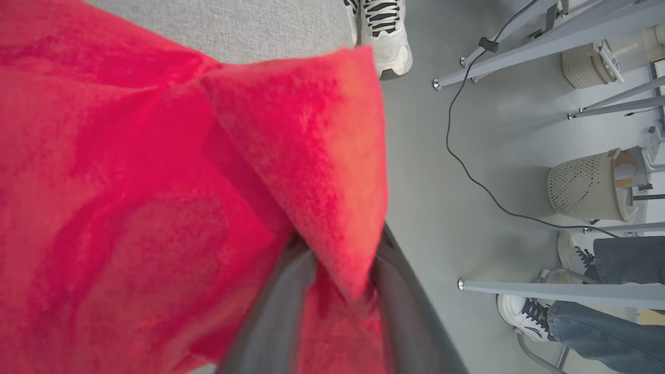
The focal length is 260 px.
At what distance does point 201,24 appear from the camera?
17.6cm
